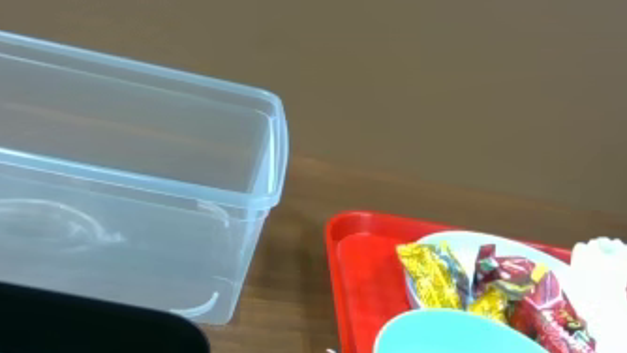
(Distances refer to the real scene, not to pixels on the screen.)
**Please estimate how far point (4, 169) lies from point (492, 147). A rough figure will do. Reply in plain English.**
It comes to 19 inches.

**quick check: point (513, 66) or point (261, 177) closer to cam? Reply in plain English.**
point (261, 177)

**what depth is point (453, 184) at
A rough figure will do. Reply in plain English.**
Maybe 26 inches.

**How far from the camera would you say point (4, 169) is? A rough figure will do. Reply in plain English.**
Point (4, 169) sits about 12 inches away.

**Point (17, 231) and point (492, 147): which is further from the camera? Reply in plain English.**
Probably point (492, 147).

